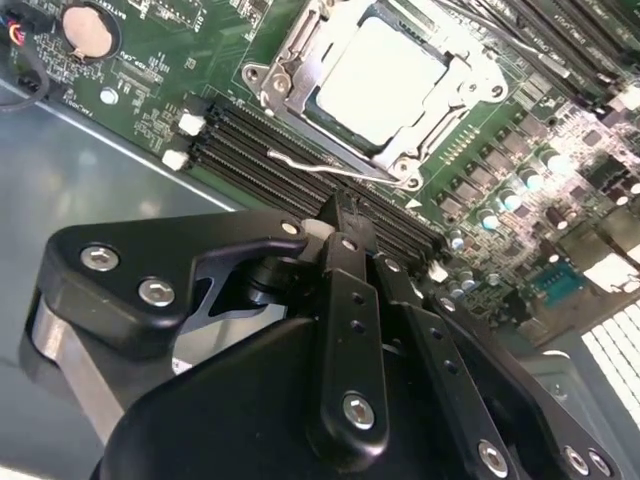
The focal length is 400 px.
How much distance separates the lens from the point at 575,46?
16.2 centimetres

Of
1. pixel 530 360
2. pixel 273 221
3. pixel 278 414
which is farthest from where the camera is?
pixel 530 360

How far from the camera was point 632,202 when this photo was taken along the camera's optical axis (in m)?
0.20

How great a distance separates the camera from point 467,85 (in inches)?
6.66

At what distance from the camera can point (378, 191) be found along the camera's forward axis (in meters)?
0.21

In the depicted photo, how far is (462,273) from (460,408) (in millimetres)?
174

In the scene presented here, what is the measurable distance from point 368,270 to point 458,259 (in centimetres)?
12.6

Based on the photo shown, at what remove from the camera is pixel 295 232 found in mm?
112

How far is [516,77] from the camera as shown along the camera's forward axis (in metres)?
0.17

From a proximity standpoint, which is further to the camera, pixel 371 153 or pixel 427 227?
pixel 427 227

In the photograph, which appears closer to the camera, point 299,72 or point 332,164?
point 299,72

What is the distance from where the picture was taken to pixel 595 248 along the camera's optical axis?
0.648 feet

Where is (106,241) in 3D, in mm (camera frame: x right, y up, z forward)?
(-40, -1, 75)

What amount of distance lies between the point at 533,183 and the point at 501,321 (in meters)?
0.10

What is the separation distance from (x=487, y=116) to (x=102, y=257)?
17.2 centimetres

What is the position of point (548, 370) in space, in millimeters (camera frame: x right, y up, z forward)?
(117, -67, 200)

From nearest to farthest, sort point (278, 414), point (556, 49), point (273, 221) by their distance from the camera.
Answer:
point (278, 414) < point (273, 221) < point (556, 49)

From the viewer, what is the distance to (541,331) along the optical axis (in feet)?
0.74

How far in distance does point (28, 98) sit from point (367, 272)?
0.16m

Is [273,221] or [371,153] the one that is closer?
[273,221]

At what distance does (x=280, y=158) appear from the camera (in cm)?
19.7

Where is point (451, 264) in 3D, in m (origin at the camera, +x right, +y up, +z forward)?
(0.070, -0.014, 0.209)

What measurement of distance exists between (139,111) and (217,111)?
0.04 metres
